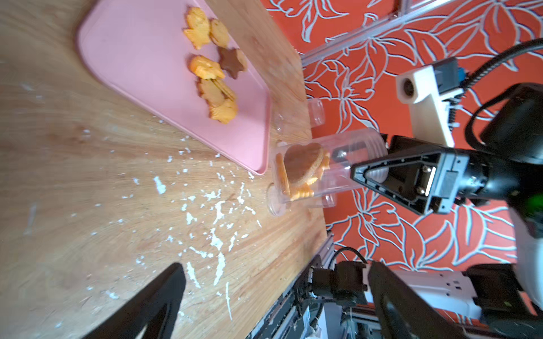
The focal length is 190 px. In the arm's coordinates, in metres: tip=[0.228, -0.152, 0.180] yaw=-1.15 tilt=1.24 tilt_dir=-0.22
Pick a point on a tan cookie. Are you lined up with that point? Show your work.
Tan cookie: pixel (302, 157)
Spot straight below the gripper: (116, 261)
Error right in the image ≈ 0.103 m
Error up in the image ≈ 0.104 m
Image right, in the arm's axes = (cos(yaw), sin(yaw)) = (cos(-1.15), sin(-1.15)) = (0.408, -0.913)
Image up, in the arm's axes = (-sin(yaw), cos(yaw)) = (0.913, 0.408)
Move = error right × image right + error up × image up = 0.103 × (0.408, -0.913) + 0.104 × (0.913, 0.408) = (0.137, -0.052) m
Goal = tip + move = (0.228, -0.152) + (0.137, -0.052) = (0.365, -0.204) m
Length of the move = √(0.137² + (-0.052)²) = 0.147 m
Lined up (within 0.02 m)? 0.147 ≥ 0.02, so no
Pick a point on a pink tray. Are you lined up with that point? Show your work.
Pink tray: pixel (136, 50)
Spot straight below the gripper: (116, 261)
Error right in the image ≈ -0.039 m, ignoring height (the point only appears right of the landing spot because of the viewpoint)
Error up in the image ≈ 0.207 m
Image right, in the arm's axes = (cos(yaw), sin(yaw)) = (cos(-1.15), sin(-1.15)) = (0.408, -0.913)
Image up, in the arm's axes = (-sin(yaw), cos(yaw)) = (0.913, 0.408)
Move = error right × image right + error up × image up = -0.039 × (0.408, -0.913) + 0.207 × (0.913, 0.408) = (0.173, 0.120) m
Goal = tip + move = (0.228, -0.152) + (0.173, 0.120) = (0.401, -0.032) m
Length of the move = √(0.173² + 0.120²) = 0.211 m
Lined up (within 0.02 m)? 0.211 ≥ 0.02, so no
